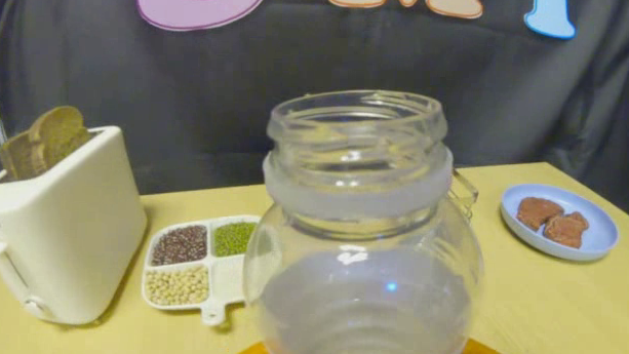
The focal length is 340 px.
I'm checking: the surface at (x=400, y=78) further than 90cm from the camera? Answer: No
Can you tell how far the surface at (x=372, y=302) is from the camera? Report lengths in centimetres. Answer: 7.1cm, roughly.
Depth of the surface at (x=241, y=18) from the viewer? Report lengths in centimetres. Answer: About 53.3cm from the camera.
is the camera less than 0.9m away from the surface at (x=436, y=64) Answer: Yes
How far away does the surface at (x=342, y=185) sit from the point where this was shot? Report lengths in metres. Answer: The camera is 0.068m from the surface at (x=342, y=185).
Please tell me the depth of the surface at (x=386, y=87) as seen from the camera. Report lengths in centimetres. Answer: 63.0cm or so.
